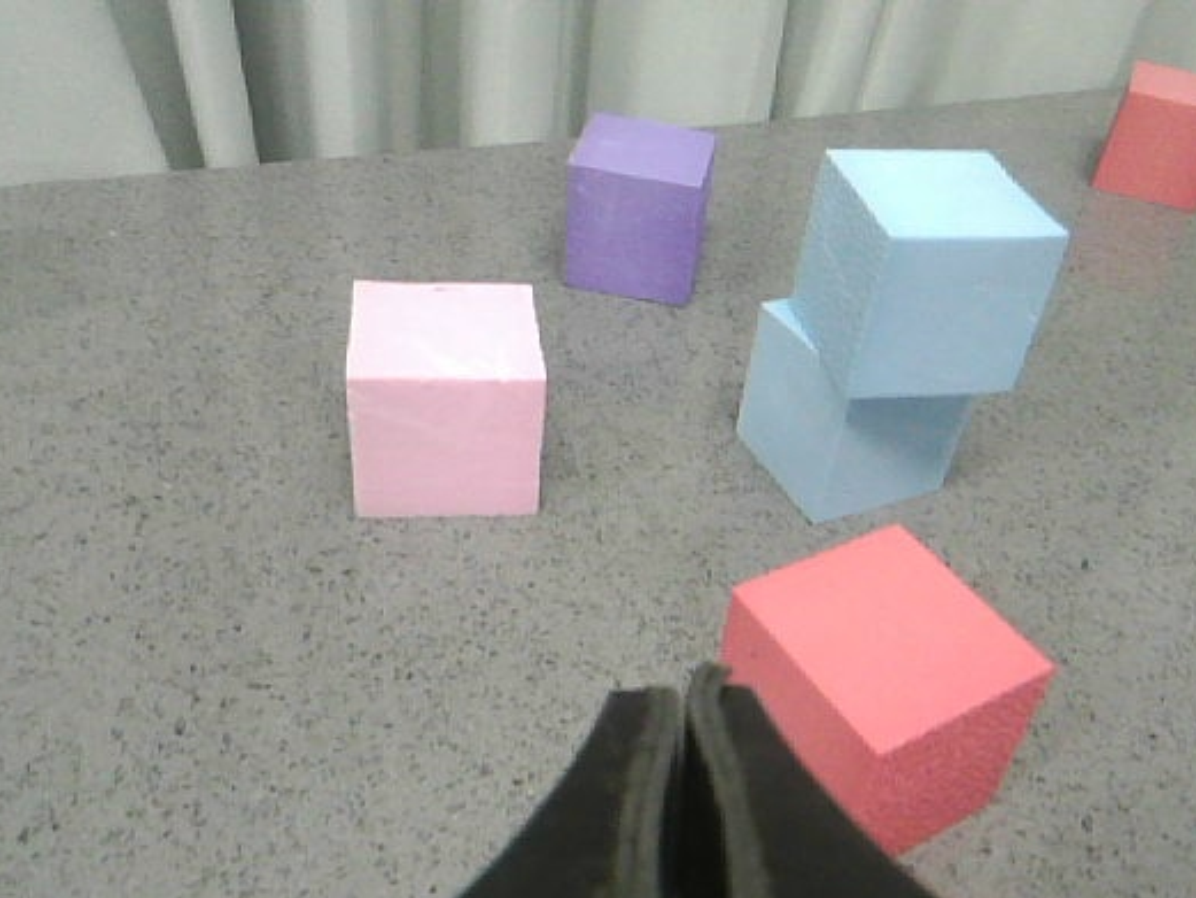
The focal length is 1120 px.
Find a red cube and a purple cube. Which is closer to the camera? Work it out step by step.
Red cube: at (898, 687), depth ≈ 28.0 cm
Purple cube: at (639, 177), depth ≈ 48.5 cm
Depths: 28.0 < 48.5
Answer: red cube
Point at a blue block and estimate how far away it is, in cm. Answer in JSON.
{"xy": [930, 258], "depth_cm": 34.0}
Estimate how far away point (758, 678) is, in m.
0.30
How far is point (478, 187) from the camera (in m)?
0.59
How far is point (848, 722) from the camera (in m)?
0.27
